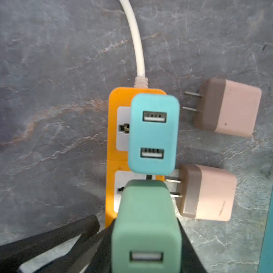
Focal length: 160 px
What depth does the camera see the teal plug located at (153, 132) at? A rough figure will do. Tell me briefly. The distance between the lens and the teal plug located at (153, 132) is 8cm.
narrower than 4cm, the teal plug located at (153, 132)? yes
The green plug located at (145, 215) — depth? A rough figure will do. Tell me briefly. The distance between the lens and the green plug located at (145, 215) is 6cm.
